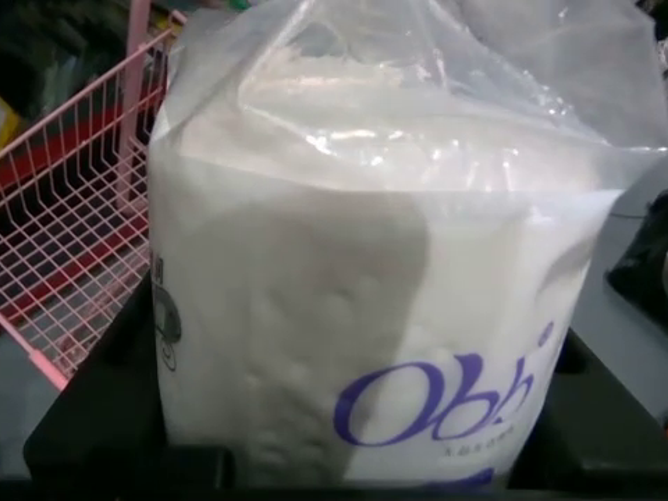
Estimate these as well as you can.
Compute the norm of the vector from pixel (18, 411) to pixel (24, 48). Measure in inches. 31.8 in
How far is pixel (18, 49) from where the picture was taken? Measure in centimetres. Approximately 80.4 cm.
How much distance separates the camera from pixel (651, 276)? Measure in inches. It's about 64.7 in away.
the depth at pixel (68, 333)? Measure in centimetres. The depth is 107.2 cm.
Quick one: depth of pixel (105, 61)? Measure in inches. Somewhere near 33.4 in.
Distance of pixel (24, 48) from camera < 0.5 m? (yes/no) no
